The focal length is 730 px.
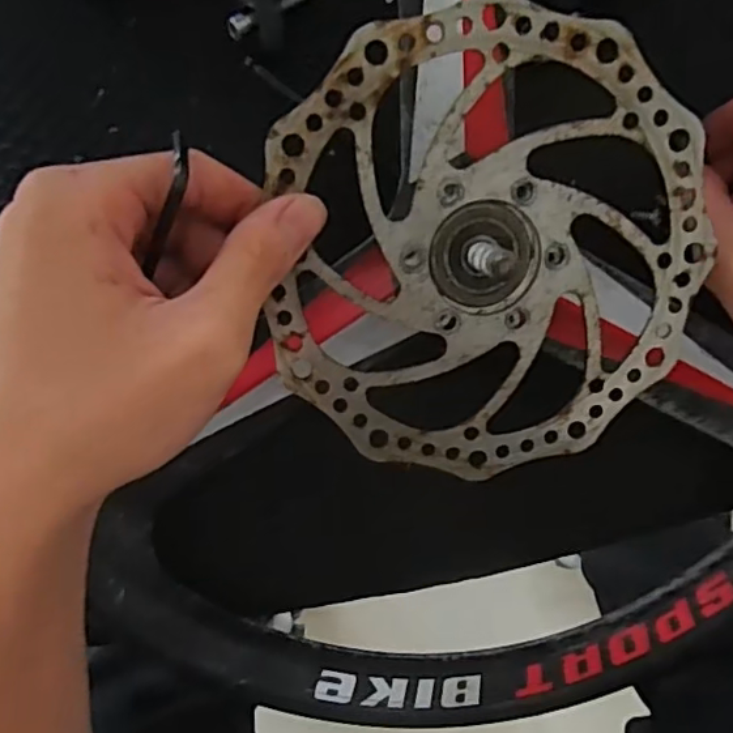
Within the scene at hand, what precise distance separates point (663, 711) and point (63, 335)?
0.323 m

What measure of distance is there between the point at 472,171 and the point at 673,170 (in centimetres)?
6.7

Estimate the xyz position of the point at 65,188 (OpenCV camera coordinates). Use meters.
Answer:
(-0.079, -0.046, 0.195)

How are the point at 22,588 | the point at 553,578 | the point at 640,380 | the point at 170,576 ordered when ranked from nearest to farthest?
the point at 22,588 < the point at 640,380 < the point at 170,576 < the point at 553,578

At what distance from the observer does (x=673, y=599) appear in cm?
32.4

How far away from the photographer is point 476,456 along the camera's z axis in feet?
0.862

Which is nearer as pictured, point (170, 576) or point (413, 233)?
point (413, 233)

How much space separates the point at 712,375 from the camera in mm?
298

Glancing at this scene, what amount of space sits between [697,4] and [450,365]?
0.294m

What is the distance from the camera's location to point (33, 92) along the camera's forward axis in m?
0.304

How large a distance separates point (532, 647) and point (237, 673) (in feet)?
0.437

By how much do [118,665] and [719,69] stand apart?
1.459ft

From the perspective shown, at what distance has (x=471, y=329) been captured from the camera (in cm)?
25.2

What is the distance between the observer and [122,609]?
0.298 meters

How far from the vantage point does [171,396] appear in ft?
0.636

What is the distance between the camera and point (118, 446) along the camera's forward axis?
19.2cm

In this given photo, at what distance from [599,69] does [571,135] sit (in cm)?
2.0

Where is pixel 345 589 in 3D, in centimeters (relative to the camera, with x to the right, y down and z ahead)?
(-0.9, 9.9, 31.5)

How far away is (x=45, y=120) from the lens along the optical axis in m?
0.307

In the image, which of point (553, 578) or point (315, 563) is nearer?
point (315, 563)

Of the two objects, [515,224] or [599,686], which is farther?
[599,686]

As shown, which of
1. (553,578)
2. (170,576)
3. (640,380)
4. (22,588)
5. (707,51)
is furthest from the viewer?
(553,578)

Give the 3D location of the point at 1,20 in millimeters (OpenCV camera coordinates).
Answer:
(-142, -134, 293)
